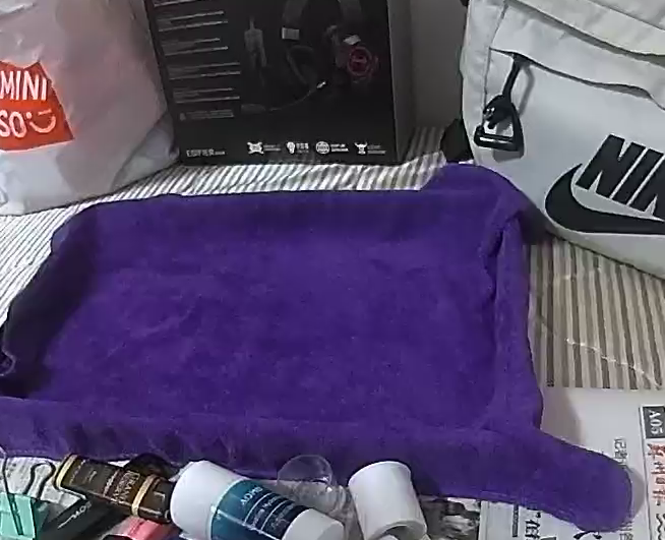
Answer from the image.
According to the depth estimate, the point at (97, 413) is 0.31 m from the camera.
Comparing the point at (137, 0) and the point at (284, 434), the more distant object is the point at (137, 0).
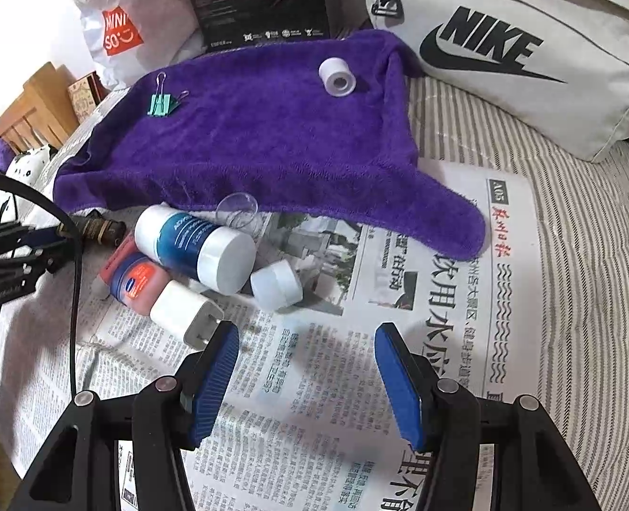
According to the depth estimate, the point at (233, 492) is 0.11 m from the camera.
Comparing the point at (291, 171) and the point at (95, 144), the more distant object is the point at (95, 144).
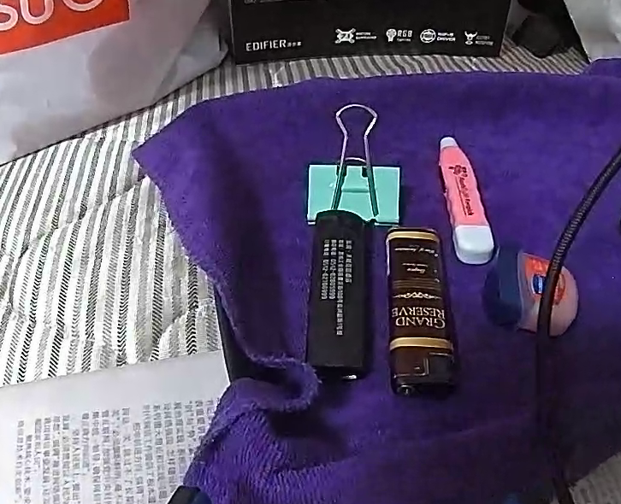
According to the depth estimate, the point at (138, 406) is 0.18 m from the camera.
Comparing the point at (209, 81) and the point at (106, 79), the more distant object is the point at (209, 81).
